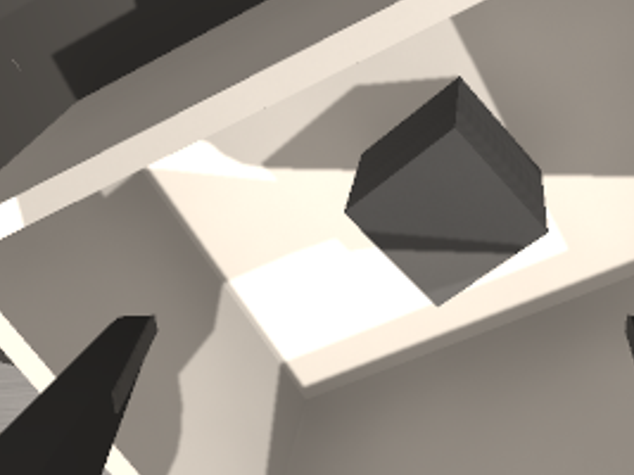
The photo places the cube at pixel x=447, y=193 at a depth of one hundred ninety-five millimetres.
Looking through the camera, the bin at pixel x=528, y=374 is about two hundred twenty-four millimetres away.
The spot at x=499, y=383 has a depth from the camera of two hundred twenty-seven millimetres.
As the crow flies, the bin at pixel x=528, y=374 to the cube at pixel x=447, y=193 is fifty-eight millimetres.
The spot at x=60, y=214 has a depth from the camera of two hundred seven millimetres.
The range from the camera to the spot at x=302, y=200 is two hundred thirty-nine millimetres.
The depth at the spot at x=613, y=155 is two hundred eighteen millimetres.
